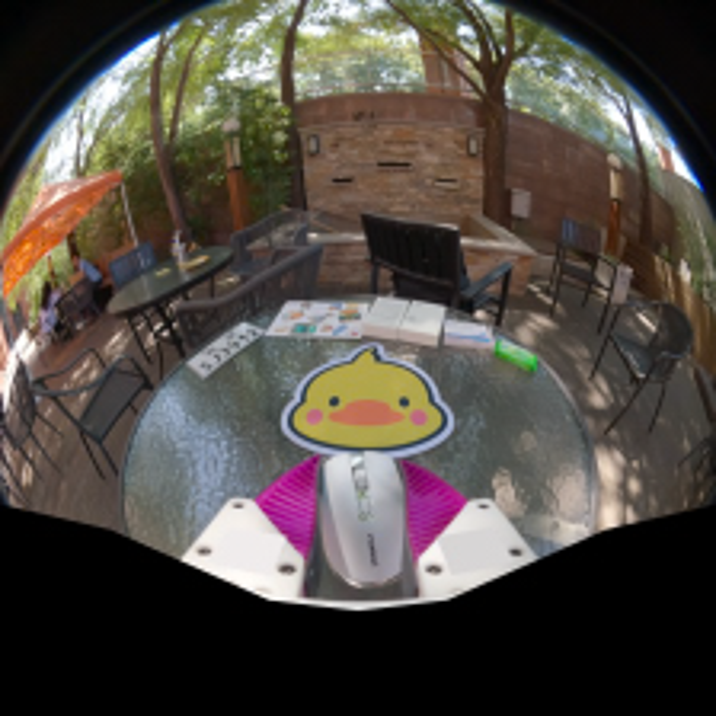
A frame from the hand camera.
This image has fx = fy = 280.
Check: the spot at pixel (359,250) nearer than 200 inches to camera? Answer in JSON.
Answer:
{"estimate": true}
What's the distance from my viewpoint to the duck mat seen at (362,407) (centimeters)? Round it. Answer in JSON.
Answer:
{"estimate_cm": 41}
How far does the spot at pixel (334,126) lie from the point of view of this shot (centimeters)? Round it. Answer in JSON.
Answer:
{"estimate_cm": 287}
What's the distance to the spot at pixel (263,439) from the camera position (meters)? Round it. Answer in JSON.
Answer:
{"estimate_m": 0.37}
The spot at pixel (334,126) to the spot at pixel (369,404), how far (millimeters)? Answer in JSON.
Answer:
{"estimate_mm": 4122}
